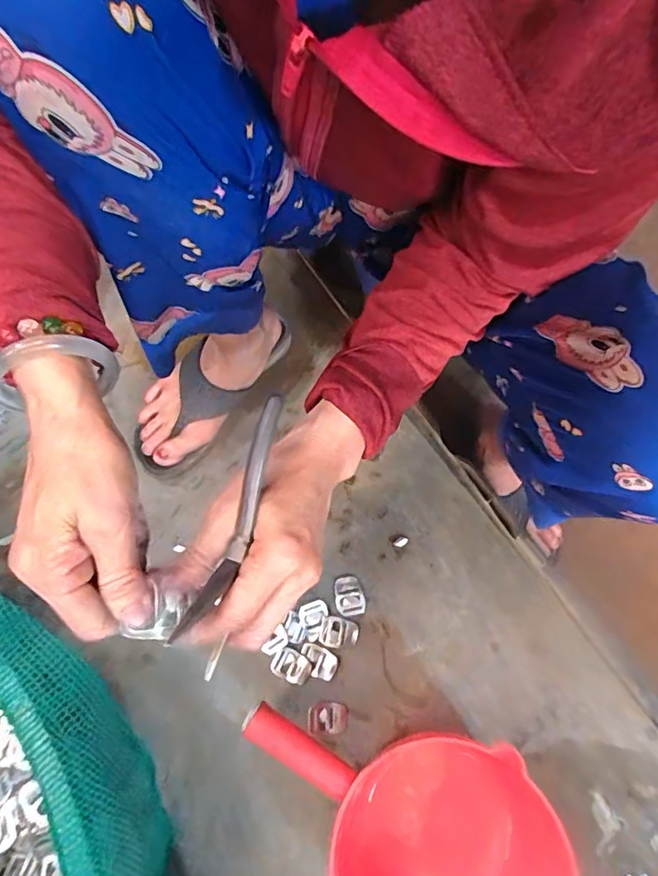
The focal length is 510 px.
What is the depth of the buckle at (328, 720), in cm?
49.2
